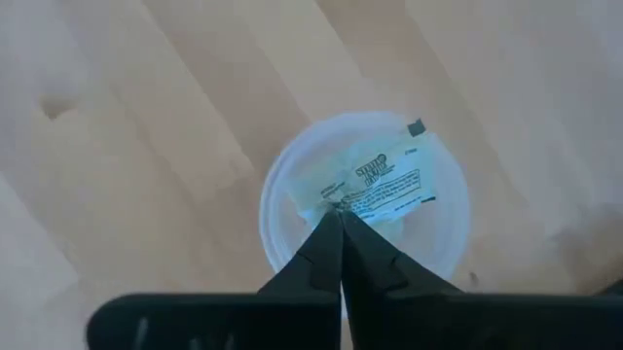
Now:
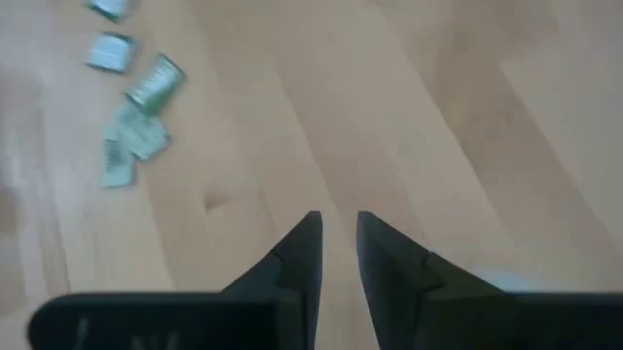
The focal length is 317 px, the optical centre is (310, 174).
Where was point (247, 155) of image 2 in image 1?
[82, 42]
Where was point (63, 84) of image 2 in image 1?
out of view
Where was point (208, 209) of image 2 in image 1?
[52, 118]
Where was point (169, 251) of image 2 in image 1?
[17, 177]
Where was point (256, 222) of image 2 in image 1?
[116, 119]
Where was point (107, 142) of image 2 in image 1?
out of view
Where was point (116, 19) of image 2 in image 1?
out of view
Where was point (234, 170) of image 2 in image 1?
[70, 65]
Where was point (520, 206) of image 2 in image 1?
[380, 48]
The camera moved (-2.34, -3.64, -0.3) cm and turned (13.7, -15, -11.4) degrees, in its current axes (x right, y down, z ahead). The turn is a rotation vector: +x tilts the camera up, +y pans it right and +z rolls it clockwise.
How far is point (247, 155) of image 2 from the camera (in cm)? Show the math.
Match in image 1: (82, 42)
Lens distortion: small
With the camera's turn undone = (82, 42) rotated by (-13.7, 15, 11.4) degrees = (218, 108)
Parallax in y = 108 − 155 = -47 px
Pixels from centre = 108 − 174 = -66 px
Depth = (focal length × move down − pixels from centre × move ahead) ÷ parallax = (317 × (-3.64) − (-66) × (-0.3)) ÷ (-47) = (-1153.88 − 19.8) ÷ (-47) = -1173.68 ÷ (-47) = 25.0 cm
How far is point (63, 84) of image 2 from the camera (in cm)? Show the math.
Match in image 1: out of view, so can't triangulate
Estimated depth ≈ 31.0 cm
